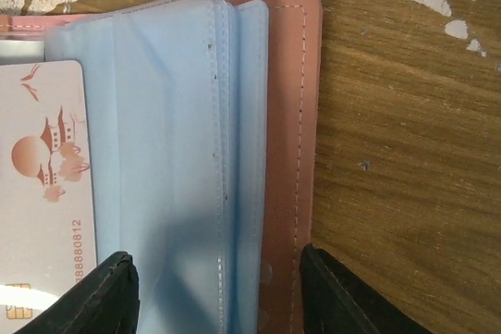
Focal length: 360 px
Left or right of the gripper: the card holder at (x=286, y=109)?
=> right
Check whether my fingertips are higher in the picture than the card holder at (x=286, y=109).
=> no
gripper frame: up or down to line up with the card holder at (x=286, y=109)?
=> up
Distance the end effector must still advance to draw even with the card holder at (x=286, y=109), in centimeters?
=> about 1.7 centimeters
